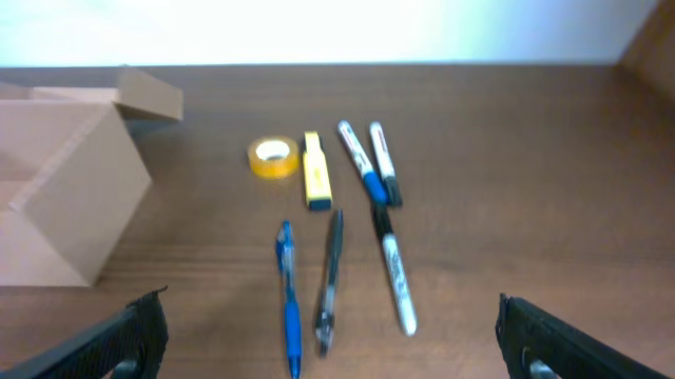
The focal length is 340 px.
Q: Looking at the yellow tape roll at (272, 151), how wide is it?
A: around 2.2 inches
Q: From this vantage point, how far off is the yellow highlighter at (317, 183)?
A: around 14.2 inches
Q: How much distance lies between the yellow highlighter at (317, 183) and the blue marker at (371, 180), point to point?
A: around 2.3 inches
